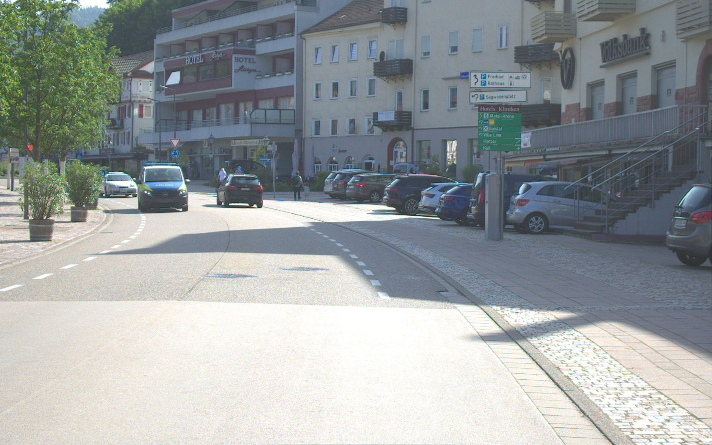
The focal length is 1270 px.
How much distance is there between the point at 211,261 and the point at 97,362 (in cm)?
1201

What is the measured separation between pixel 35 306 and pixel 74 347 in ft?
12.8

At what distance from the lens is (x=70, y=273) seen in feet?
65.9

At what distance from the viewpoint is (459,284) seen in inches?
775

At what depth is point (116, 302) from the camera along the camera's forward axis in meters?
15.6

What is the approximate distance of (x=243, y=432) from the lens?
26.0 feet

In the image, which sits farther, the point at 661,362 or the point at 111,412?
the point at 661,362

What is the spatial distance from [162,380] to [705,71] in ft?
111

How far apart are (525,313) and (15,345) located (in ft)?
21.0

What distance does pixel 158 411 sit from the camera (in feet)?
28.0

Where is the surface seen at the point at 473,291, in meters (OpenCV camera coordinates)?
(1.74, 1.06, 18.50)

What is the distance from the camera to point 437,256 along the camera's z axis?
25900 mm

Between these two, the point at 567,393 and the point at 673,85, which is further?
the point at 673,85

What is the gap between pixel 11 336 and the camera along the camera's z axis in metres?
12.3

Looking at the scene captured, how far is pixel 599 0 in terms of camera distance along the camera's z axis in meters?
47.2

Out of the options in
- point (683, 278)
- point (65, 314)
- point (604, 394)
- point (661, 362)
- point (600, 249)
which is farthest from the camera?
point (600, 249)

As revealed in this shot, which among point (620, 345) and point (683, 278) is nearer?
point (620, 345)

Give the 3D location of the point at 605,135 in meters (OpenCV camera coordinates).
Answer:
(8.59, -2.80, 43.43)

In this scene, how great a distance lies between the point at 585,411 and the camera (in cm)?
910

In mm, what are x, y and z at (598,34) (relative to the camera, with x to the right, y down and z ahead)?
(10164, -7562, 52766)

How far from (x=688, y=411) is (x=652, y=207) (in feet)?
80.5

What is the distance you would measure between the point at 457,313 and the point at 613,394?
5576 millimetres

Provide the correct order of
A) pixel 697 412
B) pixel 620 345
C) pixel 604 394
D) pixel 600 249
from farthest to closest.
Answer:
pixel 600 249 → pixel 620 345 → pixel 604 394 → pixel 697 412
